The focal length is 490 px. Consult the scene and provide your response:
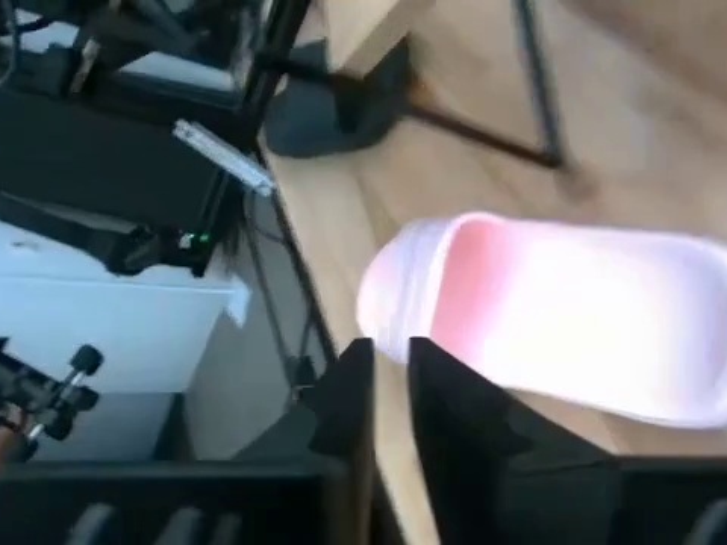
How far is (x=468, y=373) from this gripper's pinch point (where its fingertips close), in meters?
0.026

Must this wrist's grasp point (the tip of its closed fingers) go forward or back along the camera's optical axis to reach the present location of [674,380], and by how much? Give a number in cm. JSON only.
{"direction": "forward", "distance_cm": 11.0}

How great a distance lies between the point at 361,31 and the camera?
0.179 m

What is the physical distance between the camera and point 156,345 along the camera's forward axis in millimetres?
3587

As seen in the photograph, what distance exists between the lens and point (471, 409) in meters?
0.072

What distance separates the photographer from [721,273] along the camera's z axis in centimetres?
20.8

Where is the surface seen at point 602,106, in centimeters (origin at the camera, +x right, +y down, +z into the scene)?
(12.6, -8.8, 26.2)

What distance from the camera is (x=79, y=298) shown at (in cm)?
310.1

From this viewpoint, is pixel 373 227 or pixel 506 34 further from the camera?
pixel 373 227

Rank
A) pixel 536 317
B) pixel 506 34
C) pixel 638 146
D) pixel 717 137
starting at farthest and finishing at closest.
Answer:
pixel 506 34 → pixel 536 317 → pixel 638 146 → pixel 717 137

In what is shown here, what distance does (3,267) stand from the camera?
2787 mm

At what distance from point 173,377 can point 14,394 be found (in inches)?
134.59

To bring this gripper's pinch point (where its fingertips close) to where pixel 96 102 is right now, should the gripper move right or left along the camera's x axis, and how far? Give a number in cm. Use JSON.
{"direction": "left", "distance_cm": 33.2}

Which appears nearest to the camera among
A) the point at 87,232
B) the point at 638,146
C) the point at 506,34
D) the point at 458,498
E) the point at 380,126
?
the point at 458,498

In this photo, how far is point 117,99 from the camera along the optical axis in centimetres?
59.1

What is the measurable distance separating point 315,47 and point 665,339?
1.216 ft

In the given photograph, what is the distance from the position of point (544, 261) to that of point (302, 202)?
336 millimetres

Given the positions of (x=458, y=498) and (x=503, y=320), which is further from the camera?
(x=503, y=320)

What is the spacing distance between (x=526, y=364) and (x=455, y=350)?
40mm

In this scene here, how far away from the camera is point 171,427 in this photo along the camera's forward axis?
4314 millimetres

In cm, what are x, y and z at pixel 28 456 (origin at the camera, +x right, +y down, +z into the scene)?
(-47.5, 26.1, 67.4)

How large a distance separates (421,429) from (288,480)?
63mm

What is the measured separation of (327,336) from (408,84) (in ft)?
0.778

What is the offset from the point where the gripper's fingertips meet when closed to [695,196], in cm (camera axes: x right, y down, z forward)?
(14.0, -5.3, 11.1)

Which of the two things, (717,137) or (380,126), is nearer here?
(717,137)

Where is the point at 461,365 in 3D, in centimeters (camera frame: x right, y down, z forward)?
(1.8, 1.7, 8.9)

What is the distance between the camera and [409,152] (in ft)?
1.304
